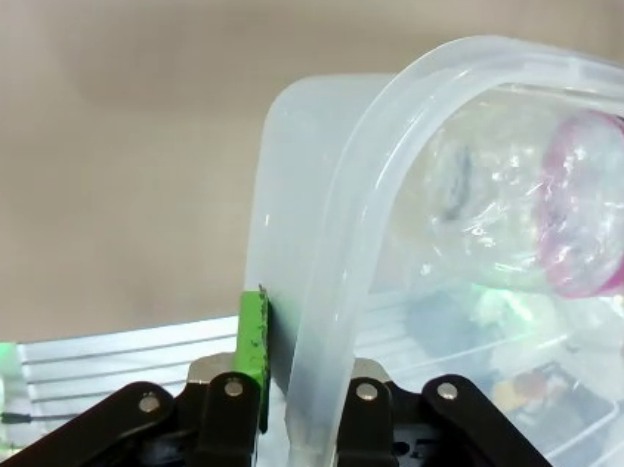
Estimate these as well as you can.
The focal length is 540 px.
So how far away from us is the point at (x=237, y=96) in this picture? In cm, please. 33.8 centimeters
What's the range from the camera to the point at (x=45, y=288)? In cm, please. 34.2 centimeters
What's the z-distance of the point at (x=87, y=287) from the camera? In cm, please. 35.5 centimeters
